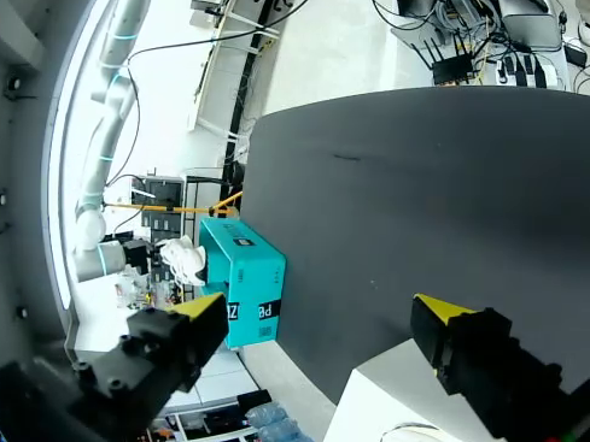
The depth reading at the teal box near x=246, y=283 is 63 cm.
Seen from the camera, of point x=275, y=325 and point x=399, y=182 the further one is point x=275, y=325.
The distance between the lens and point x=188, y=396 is 234 cm.
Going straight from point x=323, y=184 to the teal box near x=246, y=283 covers 32 cm.
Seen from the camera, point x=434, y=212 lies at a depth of 33 cm.
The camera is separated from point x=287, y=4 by 233 cm.
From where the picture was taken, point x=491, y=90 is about 24 cm away.
